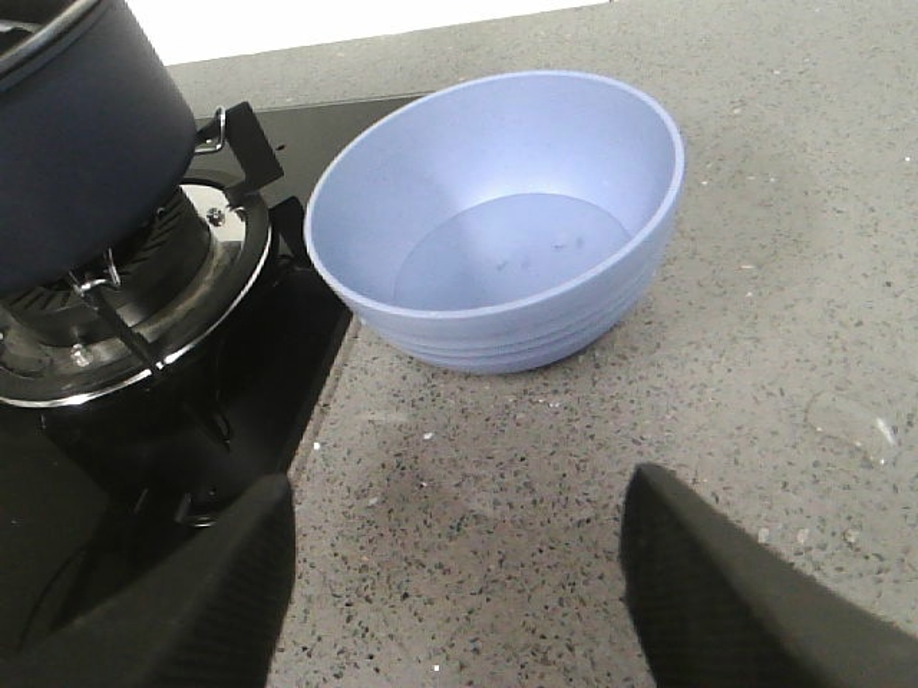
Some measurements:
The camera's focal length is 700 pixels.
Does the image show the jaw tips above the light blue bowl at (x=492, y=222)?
no

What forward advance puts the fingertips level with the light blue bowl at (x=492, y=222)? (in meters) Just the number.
0.244

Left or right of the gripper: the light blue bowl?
right

